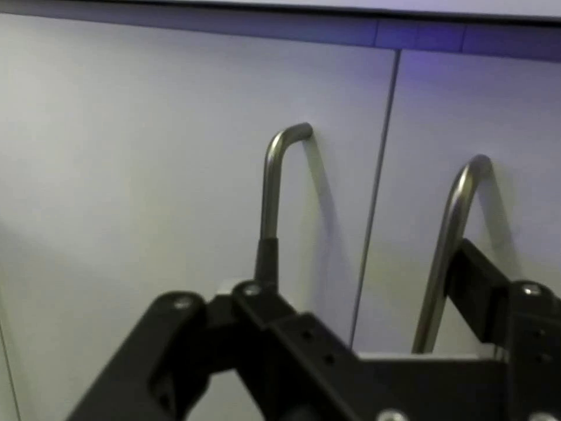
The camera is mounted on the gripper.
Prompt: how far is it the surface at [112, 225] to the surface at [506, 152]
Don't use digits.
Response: Twenty-eight centimetres.

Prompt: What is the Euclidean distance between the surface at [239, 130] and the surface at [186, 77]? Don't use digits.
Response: Five centimetres.

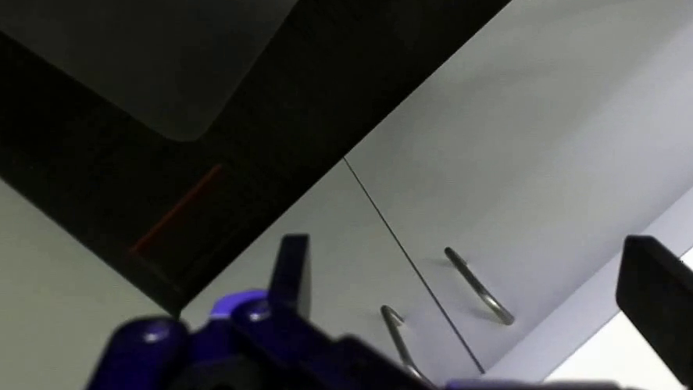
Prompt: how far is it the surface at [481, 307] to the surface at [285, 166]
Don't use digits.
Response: Eighty-four centimetres.

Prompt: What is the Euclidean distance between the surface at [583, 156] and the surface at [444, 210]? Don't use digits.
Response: Seventeen centimetres.

